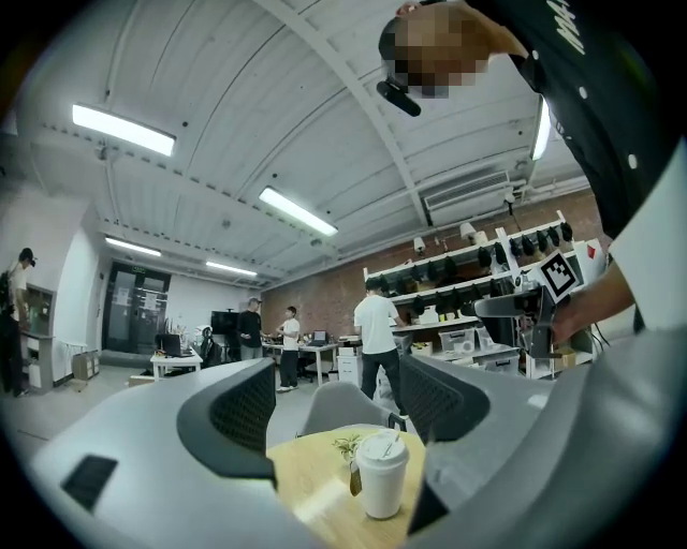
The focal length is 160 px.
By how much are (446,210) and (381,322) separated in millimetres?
1962

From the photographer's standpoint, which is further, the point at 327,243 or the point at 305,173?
the point at 327,243

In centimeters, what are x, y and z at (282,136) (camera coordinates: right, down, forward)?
(-61.9, -143.5, 133.0)

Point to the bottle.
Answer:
(381, 474)

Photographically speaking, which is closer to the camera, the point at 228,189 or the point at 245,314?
the point at 228,189

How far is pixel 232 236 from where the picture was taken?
9.476ft

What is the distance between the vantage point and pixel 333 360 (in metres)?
3.324

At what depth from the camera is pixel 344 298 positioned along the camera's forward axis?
3592 mm

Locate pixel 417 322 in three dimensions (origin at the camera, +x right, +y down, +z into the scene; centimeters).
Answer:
(108.2, 69.1, 220.4)

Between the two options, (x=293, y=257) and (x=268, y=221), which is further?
(x=293, y=257)

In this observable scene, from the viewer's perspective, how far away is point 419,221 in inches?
118.36

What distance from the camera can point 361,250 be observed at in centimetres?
351.2

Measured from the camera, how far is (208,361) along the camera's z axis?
1.775m

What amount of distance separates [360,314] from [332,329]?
1.920m

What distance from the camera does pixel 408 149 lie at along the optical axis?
5.198ft

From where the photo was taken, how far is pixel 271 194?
1624 mm

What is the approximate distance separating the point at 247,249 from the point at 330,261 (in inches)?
78.66

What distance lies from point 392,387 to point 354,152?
109.97 inches
